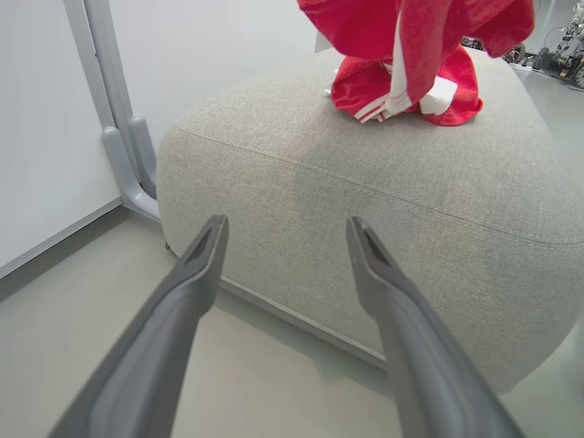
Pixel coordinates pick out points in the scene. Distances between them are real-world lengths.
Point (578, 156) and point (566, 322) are 147.1 cm apart.
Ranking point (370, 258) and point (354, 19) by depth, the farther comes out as point (354, 19).
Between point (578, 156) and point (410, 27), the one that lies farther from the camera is point (578, 156).
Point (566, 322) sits 28.9 cm from the camera.
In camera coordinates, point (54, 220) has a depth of 53.3 cm.
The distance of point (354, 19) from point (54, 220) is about 60.5 cm.
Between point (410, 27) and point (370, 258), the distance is 22.9 cm.
